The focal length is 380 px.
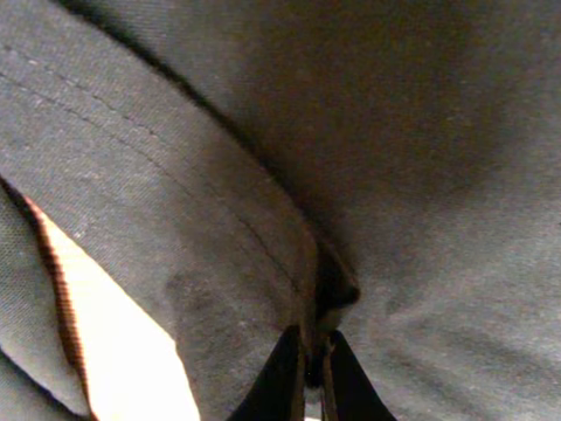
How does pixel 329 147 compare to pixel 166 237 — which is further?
pixel 166 237

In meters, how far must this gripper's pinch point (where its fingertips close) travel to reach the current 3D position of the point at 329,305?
0.01

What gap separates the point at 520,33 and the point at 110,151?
87mm

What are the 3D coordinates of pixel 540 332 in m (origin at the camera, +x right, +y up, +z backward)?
(0.062, -0.029, -0.085)

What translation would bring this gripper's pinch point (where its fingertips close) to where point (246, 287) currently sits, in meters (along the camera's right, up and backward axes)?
(-0.017, 0.014, -0.003)

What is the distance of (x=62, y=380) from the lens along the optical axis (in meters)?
0.15

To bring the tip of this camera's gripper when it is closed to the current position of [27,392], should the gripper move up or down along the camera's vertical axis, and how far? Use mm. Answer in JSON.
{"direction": "down", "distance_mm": 36}

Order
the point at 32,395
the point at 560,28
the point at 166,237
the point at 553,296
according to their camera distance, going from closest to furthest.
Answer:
the point at 560,28 → the point at 553,296 → the point at 166,237 → the point at 32,395

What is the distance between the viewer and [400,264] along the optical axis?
8.8 centimetres

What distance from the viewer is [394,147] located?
0.248ft

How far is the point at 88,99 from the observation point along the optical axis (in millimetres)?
87

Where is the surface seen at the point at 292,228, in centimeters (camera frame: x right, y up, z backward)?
(0.3, -0.4, -8.9)

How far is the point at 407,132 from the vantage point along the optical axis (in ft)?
0.24

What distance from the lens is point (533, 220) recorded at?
0.241 feet

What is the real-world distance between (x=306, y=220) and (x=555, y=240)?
5.4cm

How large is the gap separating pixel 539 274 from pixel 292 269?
0.06 meters

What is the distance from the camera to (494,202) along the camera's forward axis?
2.92 inches

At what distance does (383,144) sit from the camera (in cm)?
7.6

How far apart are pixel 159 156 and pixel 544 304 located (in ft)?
0.31

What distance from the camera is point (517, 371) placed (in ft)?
0.30

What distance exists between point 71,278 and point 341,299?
0.09 metres

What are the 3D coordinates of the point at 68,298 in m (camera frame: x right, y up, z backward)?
(-0.071, -0.030, -0.135)

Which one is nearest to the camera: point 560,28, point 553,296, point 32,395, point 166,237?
point 560,28

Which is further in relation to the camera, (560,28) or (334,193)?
(334,193)

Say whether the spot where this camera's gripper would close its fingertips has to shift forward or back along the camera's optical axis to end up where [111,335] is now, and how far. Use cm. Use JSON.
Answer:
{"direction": "forward", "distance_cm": 4.6}

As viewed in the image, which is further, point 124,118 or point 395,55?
point 124,118

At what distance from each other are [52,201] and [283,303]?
6.7 centimetres
